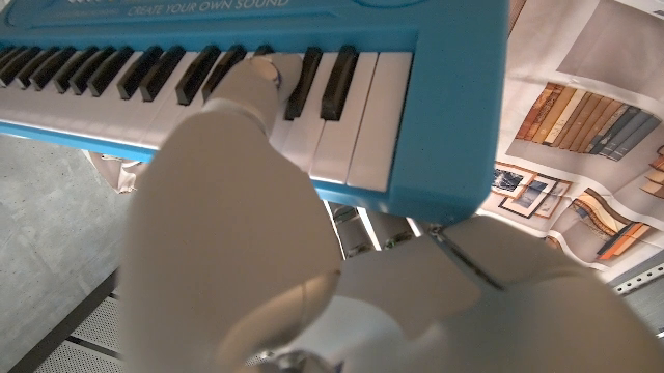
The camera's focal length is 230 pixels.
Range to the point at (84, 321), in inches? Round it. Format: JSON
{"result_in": 43}

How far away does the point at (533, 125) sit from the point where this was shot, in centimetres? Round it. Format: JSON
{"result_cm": 47}

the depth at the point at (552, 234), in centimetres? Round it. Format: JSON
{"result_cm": 60}

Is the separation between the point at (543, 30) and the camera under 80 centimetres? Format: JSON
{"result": true}

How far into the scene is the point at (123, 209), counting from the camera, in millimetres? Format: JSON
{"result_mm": 1231}

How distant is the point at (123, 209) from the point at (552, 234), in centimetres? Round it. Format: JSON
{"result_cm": 179}

